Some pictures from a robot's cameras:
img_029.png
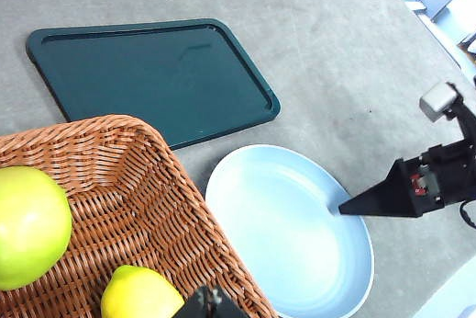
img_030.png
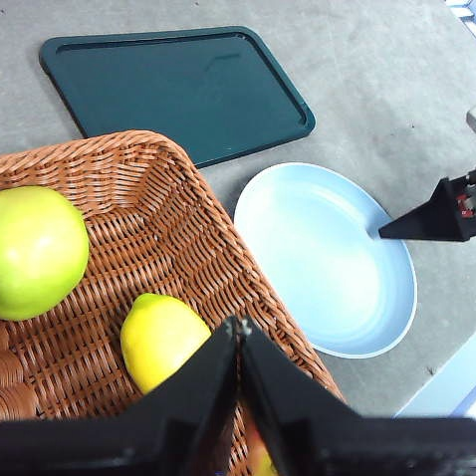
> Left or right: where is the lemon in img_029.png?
Left
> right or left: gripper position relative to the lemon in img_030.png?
Right
